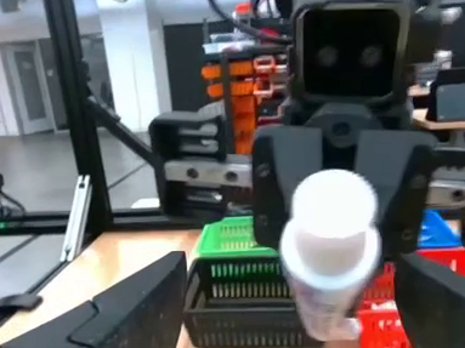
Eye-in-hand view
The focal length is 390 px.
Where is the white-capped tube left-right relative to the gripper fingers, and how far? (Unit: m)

right 0.005 metres

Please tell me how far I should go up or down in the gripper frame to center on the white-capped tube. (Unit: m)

up 0.021 metres

